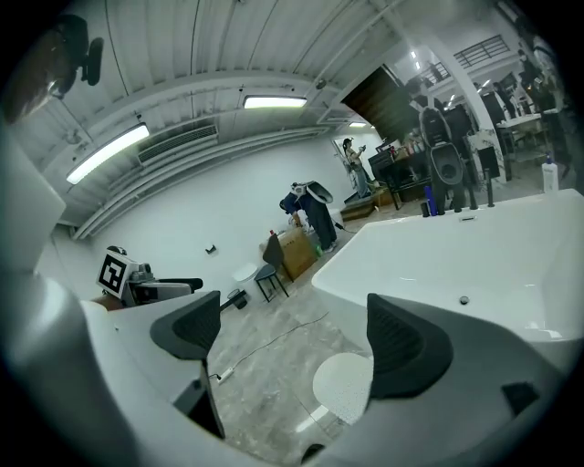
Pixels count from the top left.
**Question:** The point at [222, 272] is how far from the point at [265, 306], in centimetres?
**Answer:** approx 103.0 centimetres

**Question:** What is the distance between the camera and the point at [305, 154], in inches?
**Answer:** It's 133.4 inches away.

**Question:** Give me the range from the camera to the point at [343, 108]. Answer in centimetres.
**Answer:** Depth: 271.8 centimetres.

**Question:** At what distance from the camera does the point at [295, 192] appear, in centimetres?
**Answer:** The depth is 206.3 centimetres.

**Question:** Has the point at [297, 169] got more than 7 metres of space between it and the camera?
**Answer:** no

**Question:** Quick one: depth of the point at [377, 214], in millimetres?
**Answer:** That's 2578 millimetres.

